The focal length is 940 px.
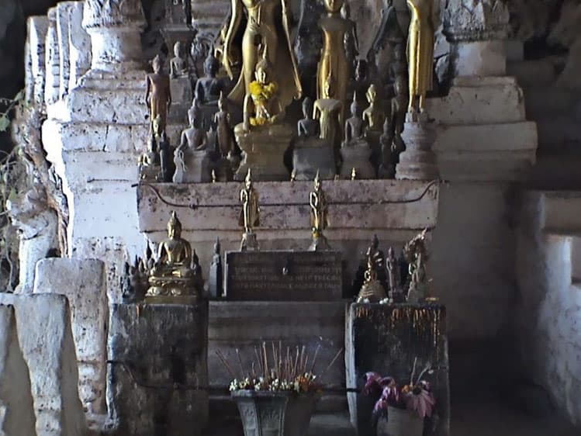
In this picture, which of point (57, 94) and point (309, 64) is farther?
point (57, 94)

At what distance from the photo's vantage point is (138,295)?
460 centimetres

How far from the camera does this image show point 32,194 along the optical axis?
791 centimetres

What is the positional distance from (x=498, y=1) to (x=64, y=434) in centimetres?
385

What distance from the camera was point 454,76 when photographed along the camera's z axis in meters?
6.13

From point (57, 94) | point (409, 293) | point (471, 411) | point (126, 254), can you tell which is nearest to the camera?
point (409, 293)

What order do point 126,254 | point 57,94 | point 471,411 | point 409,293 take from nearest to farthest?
point 409,293
point 471,411
point 126,254
point 57,94

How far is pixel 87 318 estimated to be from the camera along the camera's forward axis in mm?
4757

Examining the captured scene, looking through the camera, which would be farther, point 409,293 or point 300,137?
point 300,137

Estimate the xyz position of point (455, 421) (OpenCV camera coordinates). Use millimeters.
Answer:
(901, 1111, 5129)

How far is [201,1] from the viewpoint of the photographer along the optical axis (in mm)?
6527

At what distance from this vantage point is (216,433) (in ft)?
15.0

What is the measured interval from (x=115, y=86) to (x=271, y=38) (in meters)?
1.22

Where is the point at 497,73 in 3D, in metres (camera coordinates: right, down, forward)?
(1.33, -0.93, 6.06)

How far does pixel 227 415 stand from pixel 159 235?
1.20m

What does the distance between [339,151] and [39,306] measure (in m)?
2.31

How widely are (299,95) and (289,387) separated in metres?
2.42

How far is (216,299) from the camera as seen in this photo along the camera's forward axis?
15.7 feet

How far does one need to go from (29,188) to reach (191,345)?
157 inches

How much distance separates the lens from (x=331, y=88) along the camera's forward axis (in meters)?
5.73

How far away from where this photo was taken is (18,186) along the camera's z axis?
8101 mm

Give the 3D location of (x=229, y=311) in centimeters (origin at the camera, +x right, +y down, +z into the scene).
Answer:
(-32, 49, 490)

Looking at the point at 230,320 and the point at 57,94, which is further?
the point at 57,94
